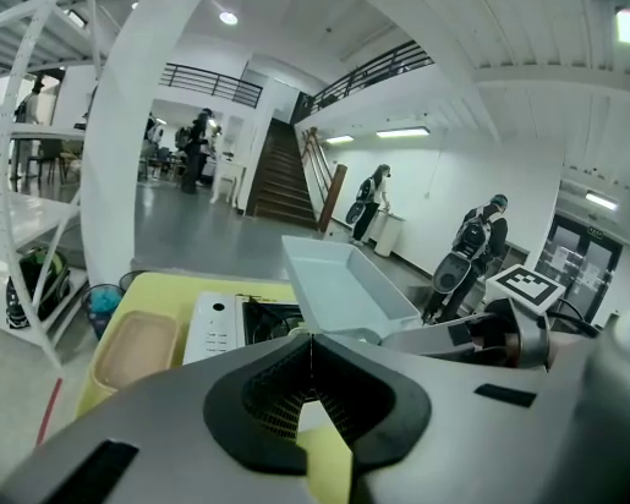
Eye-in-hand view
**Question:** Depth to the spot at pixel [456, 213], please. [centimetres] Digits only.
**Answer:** 249.8

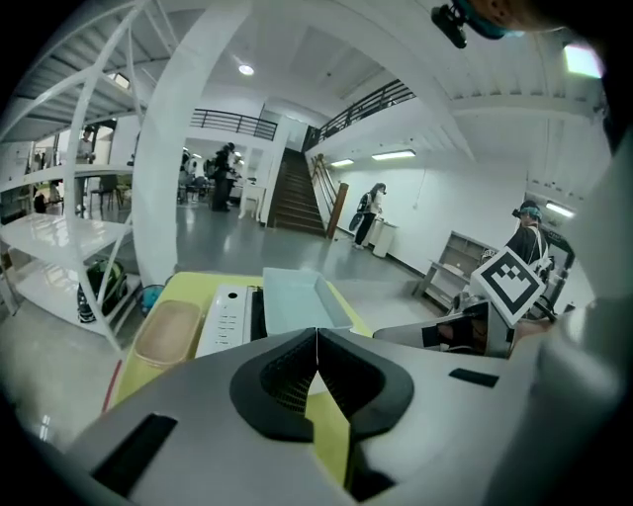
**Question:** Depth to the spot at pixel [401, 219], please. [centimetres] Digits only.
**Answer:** 308.3

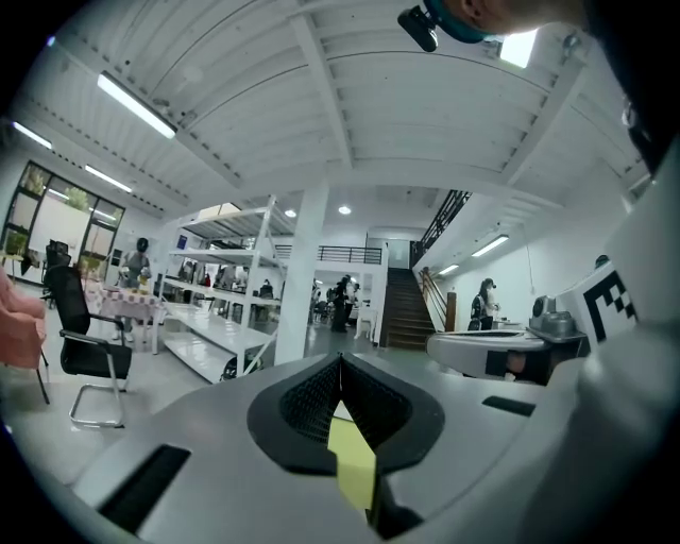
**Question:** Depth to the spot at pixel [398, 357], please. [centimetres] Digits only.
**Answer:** 248.9

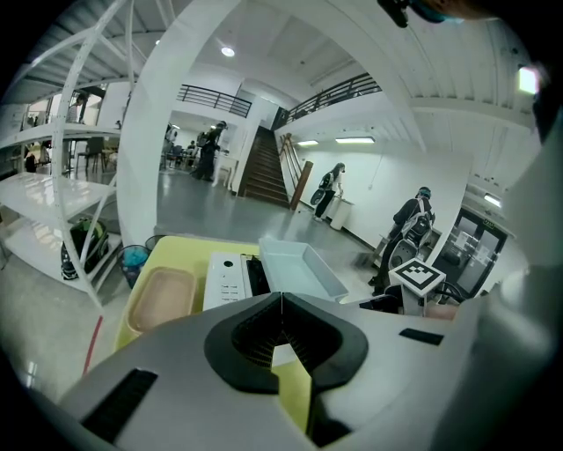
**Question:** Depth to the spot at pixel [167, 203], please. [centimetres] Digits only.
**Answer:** 147.3

